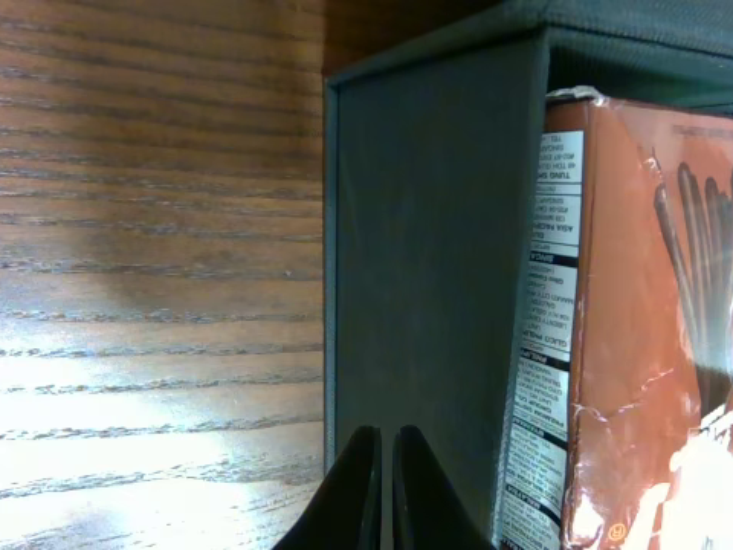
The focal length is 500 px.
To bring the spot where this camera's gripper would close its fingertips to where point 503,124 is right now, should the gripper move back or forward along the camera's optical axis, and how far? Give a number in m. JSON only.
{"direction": "back", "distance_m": 0.020}

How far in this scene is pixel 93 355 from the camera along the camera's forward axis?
131 mm

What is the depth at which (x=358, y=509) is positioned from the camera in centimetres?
6.3

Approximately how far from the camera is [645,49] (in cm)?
7.5

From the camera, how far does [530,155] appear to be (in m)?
0.072

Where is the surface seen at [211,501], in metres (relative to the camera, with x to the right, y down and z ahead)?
(-0.048, 0.070, 0.155)

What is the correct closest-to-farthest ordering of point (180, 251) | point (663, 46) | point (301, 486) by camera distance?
1. point (663, 46)
2. point (180, 251)
3. point (301, 486)

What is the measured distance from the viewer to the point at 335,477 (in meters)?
0.071

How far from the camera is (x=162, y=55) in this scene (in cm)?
12.1

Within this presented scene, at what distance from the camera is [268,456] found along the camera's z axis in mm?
159

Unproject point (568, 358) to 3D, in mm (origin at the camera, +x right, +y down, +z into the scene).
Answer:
(33, 13, 79)

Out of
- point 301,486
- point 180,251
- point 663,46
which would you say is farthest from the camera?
point 301,486

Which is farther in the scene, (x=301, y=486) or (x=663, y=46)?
(x=301, y=486)

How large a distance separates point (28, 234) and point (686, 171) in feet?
0.459

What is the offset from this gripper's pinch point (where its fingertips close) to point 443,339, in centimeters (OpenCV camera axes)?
(1.3, -2.1, 0.2)

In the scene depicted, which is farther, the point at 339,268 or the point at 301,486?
the point at 301,486

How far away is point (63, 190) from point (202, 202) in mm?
31

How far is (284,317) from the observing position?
150 mm

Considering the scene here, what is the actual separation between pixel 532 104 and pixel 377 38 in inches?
3.34

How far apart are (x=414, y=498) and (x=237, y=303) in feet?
0.301

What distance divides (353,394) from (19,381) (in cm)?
8.6

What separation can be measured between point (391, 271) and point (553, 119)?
0.051m

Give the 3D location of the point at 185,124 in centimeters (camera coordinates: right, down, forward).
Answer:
(-4.6, -3.8, 12.6)

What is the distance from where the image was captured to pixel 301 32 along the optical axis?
132mm

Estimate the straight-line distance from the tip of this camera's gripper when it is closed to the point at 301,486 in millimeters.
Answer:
84

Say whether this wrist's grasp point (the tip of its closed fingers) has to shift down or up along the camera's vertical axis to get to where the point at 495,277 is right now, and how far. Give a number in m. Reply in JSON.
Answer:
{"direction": "up", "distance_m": 0.033}
